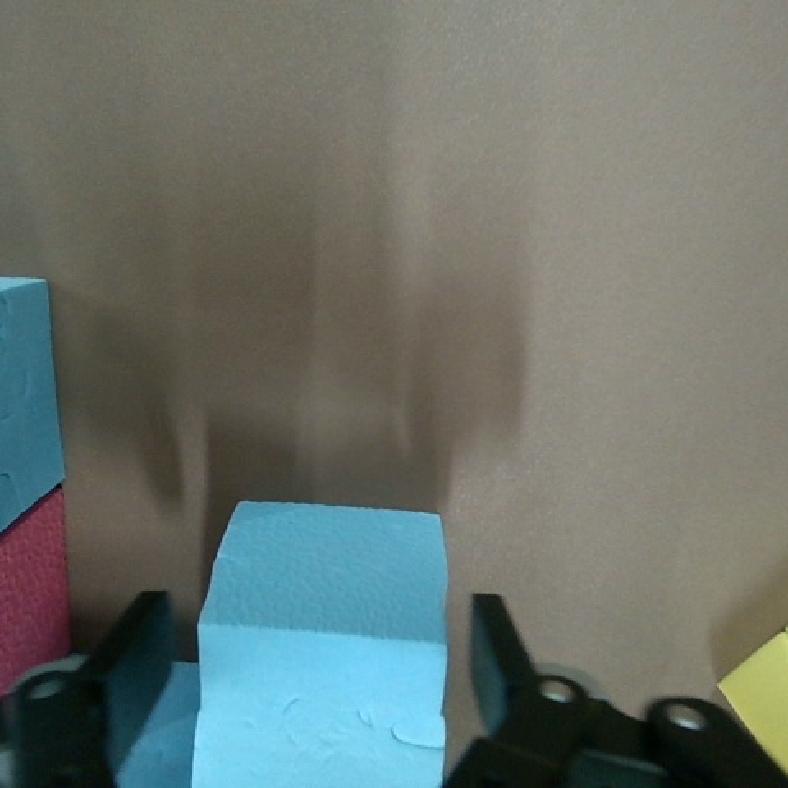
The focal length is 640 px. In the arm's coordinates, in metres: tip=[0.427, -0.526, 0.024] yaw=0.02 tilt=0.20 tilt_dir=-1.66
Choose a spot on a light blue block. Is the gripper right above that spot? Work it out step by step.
Light blue block: at (324, 649)
Going straight down, the gripper lands at: (319, 641)
Error right in the image ≈ 0.003 m
Error up in the image ≈ 0.019 m
Image right, in the arm's axes = (cos(yaw), sin(yaw)) = (cos(0.02), sin(0.02)) = (1.000, 0.020)
Image up, in the arm's axes = (-sin(yaw), cos(yaw)) = (-0.020, 1.000)
Move = error right × image right + error up × image up = 0.003 × (1.000, 0.020) + 0.019 × (-0.020, 1.000) = (0.003, 0.019) m
Goal = tip + move = (0.427, -0.526) + (0.003, 0.019) = (0.430, -0.507) m
Length of the move = √(0.003² + 0.019²) = 0.019 m
Lined up (within 0.02 m)? 0.019 < 0.02, so yes
